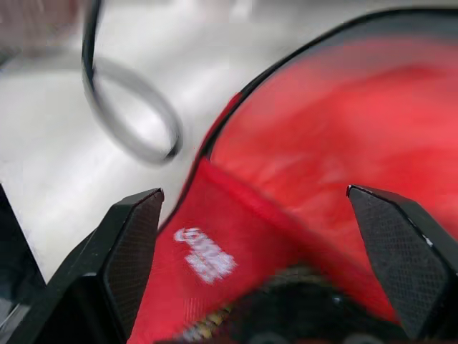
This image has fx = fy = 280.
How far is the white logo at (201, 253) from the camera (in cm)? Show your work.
Actual span ≈ 1.7 cm
Edges: (191, 267), (213, 240)
Span in pixels = √((213 − 191)² + (267 − 240)²) = 35 px
Distance from the camera = focal length × actual span ÷ span in pixels = 280 × 1.7 ÷ 35 = 13.6 cm
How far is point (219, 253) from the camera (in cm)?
14.5
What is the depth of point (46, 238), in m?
0.239
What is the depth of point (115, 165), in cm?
24.8
